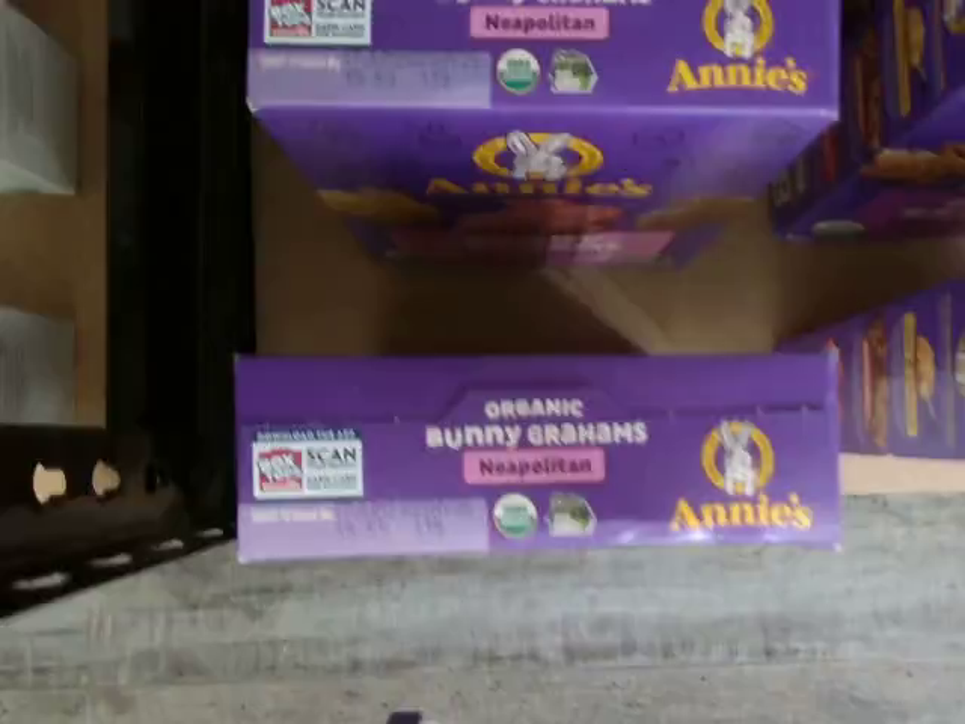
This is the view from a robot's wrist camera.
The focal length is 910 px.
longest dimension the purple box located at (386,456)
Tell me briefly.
Roughly 134 millimeters.

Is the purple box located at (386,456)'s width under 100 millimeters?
yep

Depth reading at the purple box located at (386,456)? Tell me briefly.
Depth: 205 millimeters.

